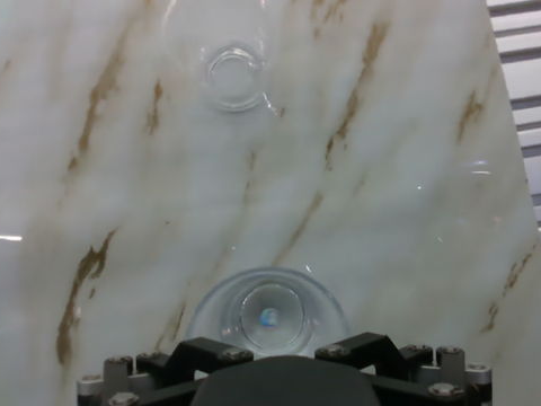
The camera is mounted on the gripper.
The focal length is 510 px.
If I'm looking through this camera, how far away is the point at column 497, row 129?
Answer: 409 mm
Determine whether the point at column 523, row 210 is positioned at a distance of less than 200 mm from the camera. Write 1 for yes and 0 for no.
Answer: 0
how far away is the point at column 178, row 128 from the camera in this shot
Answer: 415 mm
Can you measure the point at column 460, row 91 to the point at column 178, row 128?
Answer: 232 mm
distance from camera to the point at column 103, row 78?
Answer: 418 mm
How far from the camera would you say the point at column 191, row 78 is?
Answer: 416 mm
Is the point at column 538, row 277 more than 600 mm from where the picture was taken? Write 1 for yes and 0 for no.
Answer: 0
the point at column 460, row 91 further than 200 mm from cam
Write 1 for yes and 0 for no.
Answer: 1
